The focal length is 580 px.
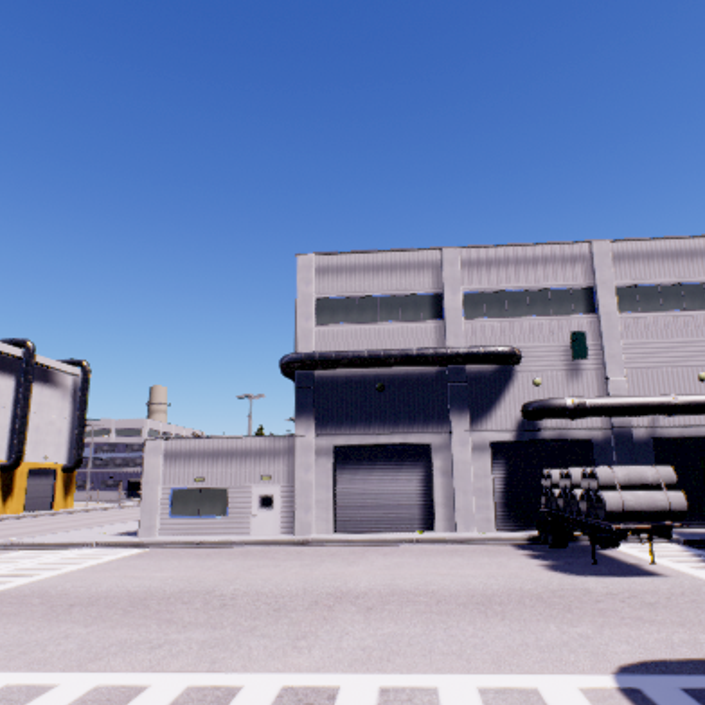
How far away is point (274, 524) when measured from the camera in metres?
29.3

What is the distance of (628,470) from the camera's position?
17501 mm

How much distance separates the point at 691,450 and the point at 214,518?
24228 millimetres

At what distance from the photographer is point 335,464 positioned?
29.9 metres

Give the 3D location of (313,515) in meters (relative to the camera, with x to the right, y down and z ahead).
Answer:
(-1.90, 8.20, 29.08)

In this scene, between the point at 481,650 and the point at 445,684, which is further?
the point at 481,650

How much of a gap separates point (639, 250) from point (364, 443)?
58.9ft

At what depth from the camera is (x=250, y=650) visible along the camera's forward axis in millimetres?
10320

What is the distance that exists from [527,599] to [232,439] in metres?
19.6

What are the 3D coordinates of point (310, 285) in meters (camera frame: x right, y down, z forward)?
(-2.28, -3.68, 31.64)

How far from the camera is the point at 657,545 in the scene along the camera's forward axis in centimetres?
2378

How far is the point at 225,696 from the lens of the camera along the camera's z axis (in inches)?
319

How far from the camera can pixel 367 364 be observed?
29561 mm

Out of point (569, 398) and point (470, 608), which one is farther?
point (569, 398)

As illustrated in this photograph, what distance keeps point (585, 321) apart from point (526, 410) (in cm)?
589

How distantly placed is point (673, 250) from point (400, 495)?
19471 millimetres

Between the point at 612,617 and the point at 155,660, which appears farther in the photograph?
the point at 612,617

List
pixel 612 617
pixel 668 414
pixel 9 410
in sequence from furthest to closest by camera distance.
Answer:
1. pixel 9 410
2. pixel 668 414
3. pixel 612 617

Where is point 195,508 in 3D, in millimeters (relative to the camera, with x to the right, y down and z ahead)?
(-8076, 8050, 29969)

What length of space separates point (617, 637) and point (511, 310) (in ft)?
71.3

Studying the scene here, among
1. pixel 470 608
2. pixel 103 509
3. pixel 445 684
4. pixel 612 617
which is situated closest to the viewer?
pixel 445 684

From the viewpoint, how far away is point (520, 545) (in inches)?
976

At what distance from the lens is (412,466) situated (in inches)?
1163
